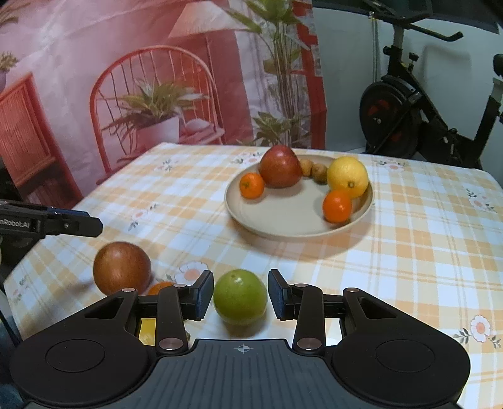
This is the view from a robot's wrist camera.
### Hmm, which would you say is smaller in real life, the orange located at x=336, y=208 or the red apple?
the orange

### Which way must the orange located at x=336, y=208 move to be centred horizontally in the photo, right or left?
left

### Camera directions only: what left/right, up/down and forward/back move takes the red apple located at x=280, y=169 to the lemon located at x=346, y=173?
7.5cm right, then 1.1cm down, then 4.4cm back

